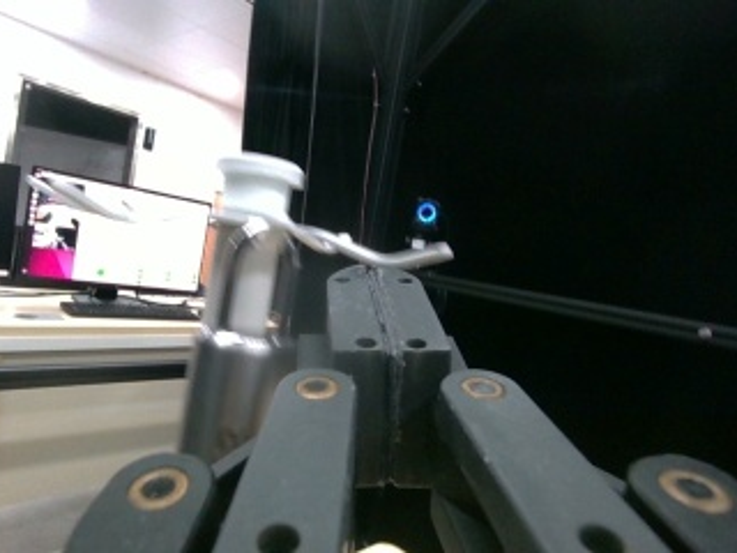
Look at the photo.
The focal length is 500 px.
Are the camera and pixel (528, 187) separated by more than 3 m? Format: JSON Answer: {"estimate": false}
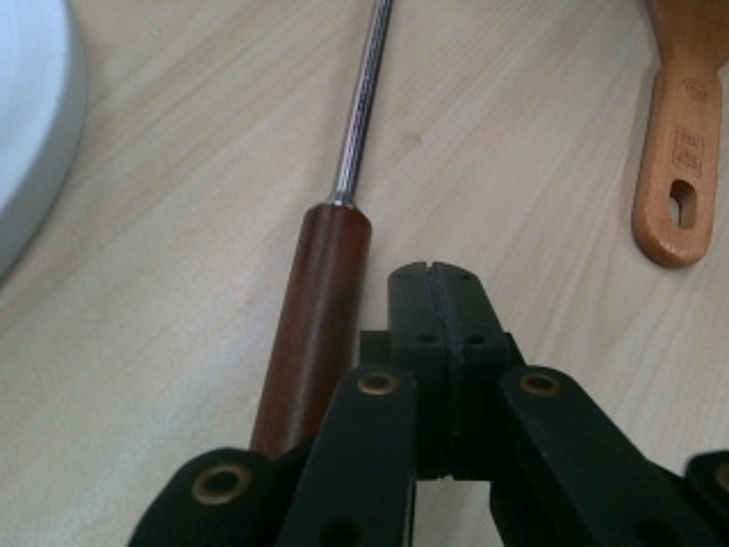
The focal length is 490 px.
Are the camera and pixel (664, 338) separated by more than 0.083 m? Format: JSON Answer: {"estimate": true}
